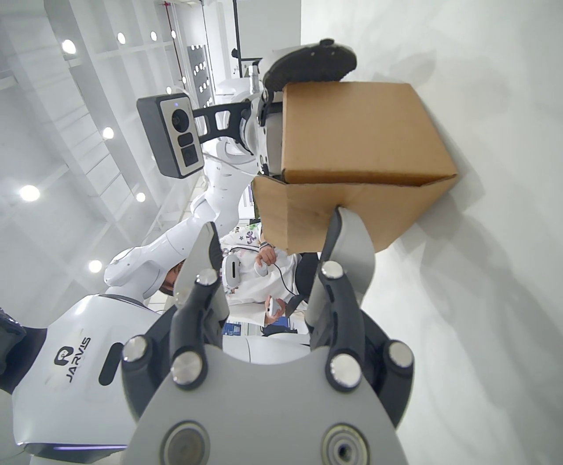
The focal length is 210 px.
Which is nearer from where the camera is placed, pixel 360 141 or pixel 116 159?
pixel 360 141

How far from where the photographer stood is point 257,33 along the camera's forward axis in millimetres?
1268

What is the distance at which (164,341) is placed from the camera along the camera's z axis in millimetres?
69

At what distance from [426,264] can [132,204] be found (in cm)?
588.2

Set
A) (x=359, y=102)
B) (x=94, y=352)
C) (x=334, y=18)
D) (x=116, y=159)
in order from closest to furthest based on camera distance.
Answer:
(x=359, y=102) < (x=334, y=18) < (x=94, y=352) < (x=116, y=159)

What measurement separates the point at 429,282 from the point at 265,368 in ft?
0.390

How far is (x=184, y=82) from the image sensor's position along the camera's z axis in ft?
20.299

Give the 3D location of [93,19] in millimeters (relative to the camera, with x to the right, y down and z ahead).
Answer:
(-3619, -3880, 3630)

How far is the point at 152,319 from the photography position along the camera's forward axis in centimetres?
43.6

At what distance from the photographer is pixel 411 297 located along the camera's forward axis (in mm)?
146

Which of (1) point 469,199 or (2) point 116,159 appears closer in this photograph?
(1) point 469,199

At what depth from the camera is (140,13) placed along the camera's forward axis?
4.562 m

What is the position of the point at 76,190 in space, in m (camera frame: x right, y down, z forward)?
(-3.987, -0.537, 3.940)

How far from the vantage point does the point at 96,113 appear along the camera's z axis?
13.849ft

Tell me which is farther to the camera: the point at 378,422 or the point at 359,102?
the point at 359,102

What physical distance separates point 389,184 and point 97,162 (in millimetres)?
5734

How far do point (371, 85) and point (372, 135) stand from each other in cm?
4.8

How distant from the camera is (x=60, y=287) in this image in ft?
11.408

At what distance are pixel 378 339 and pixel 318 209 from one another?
6.9cm

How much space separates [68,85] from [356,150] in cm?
586.1

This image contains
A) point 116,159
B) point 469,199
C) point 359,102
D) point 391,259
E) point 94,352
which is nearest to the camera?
point 469,199

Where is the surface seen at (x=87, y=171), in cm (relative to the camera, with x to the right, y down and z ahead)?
(-381.9, -93.9, 400.7)

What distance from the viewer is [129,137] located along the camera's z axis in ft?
15.192
